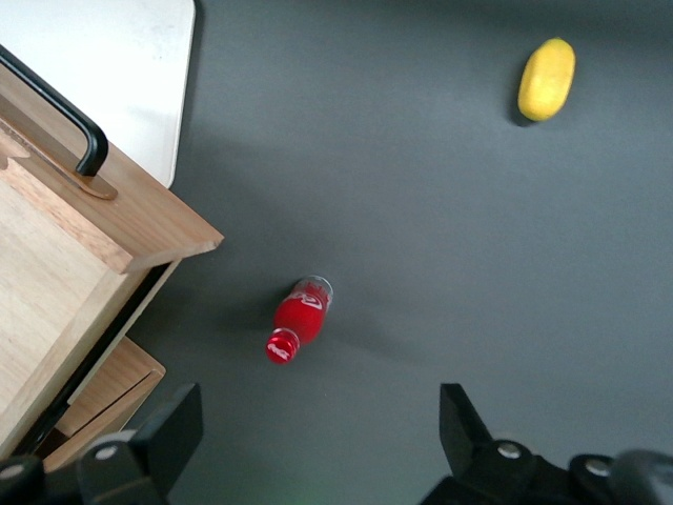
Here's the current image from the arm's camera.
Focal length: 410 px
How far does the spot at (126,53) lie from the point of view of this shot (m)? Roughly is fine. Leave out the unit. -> 0.52
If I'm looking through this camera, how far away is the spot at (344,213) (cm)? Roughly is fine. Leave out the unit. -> 53
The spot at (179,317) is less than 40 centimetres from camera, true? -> No
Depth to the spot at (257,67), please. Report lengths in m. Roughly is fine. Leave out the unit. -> 0.51
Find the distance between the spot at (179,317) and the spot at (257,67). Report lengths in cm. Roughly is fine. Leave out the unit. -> 35
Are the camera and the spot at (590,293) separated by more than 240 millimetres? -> Yes
